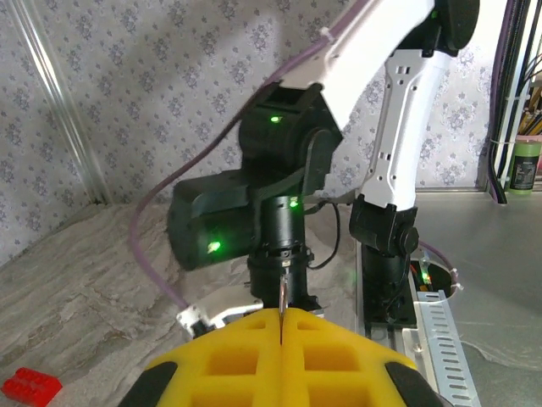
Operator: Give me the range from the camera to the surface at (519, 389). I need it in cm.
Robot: Approx. 36.3 cm.
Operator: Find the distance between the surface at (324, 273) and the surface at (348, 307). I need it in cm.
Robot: Approx. 8.2 cm.
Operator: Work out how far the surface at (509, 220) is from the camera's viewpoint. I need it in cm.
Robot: Approx. 63.1 cm.
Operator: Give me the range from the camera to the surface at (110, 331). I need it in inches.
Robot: Approx. 19.8 in.
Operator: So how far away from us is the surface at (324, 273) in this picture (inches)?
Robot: Approx. 22.2 in.
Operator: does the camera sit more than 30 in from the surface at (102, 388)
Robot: No.
